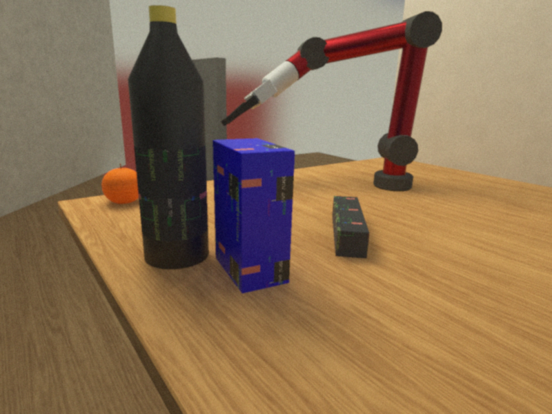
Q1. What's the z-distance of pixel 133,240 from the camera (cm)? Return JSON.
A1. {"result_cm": 56}

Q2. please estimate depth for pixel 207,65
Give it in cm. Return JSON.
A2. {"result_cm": 210}

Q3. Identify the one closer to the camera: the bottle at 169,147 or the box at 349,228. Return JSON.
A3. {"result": "bottle"}

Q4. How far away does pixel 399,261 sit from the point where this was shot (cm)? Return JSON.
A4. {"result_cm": 52}

